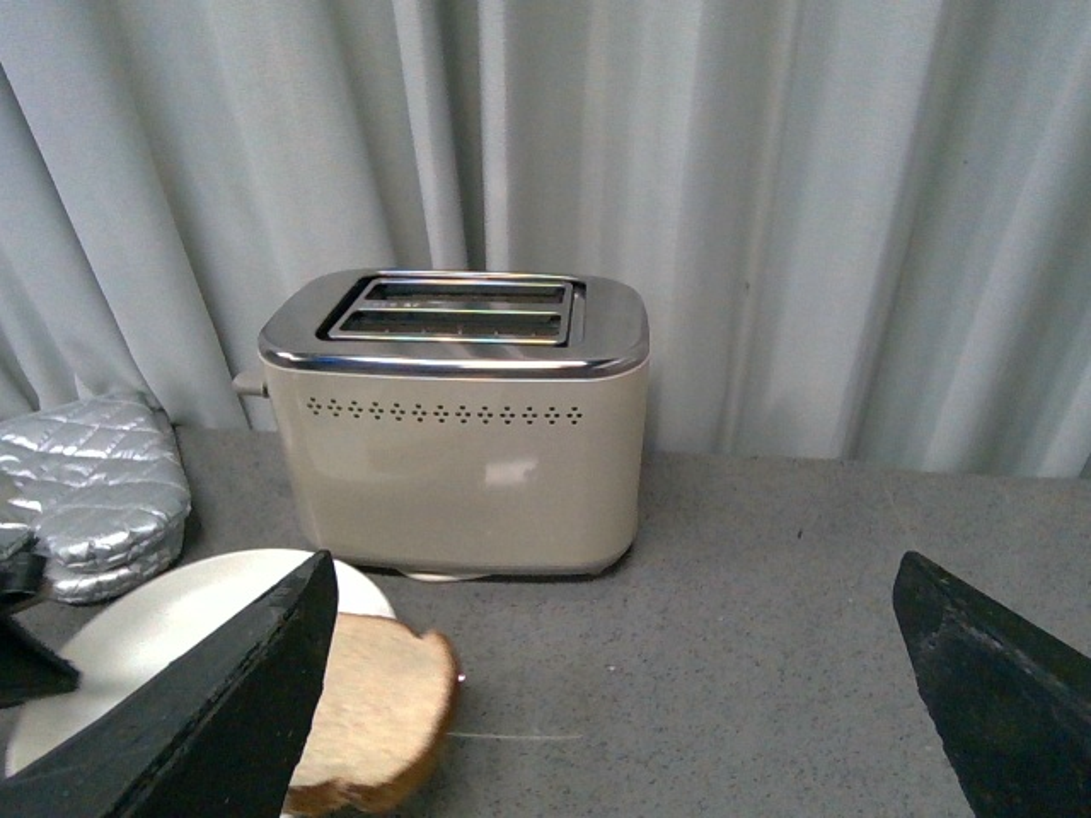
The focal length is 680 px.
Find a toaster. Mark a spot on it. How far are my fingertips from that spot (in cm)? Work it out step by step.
Where the fingertips would meet: pixel (599, 569), depth ≈ 10.0 cm
Toaster: pixel (461, 409), depth ≈ 40.9 cm
Forward = object depth − fingertip depth = 40.9 − 10.0 = 30.9 cm
Right of the fingertips ≈ -5.9 cm
Down from the fingertips ≈ -2.7 cm
Total distance = √(forward² + right² + down²) = √(30.9² + (-5.9)² + (-2.7)²) = 31.6 cm
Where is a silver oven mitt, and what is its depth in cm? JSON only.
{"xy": [92, 467], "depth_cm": 56.9}
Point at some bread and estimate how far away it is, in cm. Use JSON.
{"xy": [384, 714], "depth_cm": 31.6}
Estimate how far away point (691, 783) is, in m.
0.362
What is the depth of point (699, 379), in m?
0.635
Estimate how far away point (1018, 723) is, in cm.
7.6
